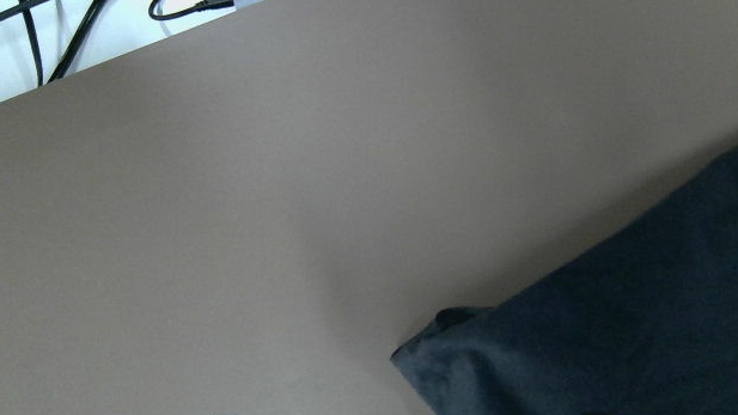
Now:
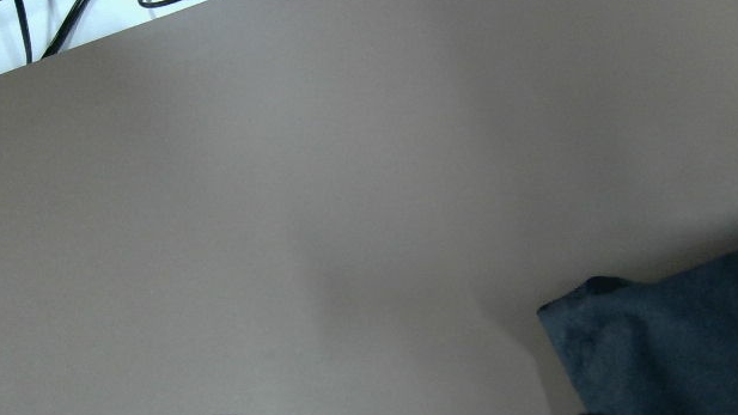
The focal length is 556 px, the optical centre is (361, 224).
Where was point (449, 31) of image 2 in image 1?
[471, 45]
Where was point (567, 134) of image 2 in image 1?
[598, 155]
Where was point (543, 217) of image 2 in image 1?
[573, 243]
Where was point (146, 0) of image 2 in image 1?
[157, 12]
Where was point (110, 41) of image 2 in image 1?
[120, 61]
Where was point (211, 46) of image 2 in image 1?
[223, 64]
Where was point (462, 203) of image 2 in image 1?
[487, 230]
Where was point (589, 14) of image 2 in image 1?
[621, 25]
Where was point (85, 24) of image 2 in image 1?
[95, 38]
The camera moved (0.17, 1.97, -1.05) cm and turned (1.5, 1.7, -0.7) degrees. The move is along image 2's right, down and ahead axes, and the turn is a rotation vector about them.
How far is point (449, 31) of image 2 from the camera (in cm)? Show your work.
Match in image 1: (471, 45)
Lens distortion: small
Corrected for the turn = (471, 45) rotated by (-1.5, -1.7, 0.7) degrees = (455, 63)
Parallax in y = 63 - 31 = 32 px
Pixels from centre = 63 - 224 = -161 px
Depth = (focal length · move down - pixels from centre · move ahead) / parallax = (556 · 1.97 - (-161) · (-1.05)) / 32 = (1095.32 - 169.05) / 32 = 926.27 / 32 = 28.9 cm
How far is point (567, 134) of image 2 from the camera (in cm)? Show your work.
Match in image 1: (598, 155)
Lens distortion: small
Corrected for the turn = (598, 155) rotated by (-1.5, -1.7, 0.7) degrees = (579, 173)
Parallax in y = 173 - 134 = 39 px
Pixels from centre = 173 - 224 = -51 px
Depth = (focal length · move down - pixels from centre · move ahead) / parallax = (556 · 1.97 - (-51) · (-1.05)) / 39 = (1095.32 - 53.55) / 39 = 1041.77 / 39 = 26.7 cm
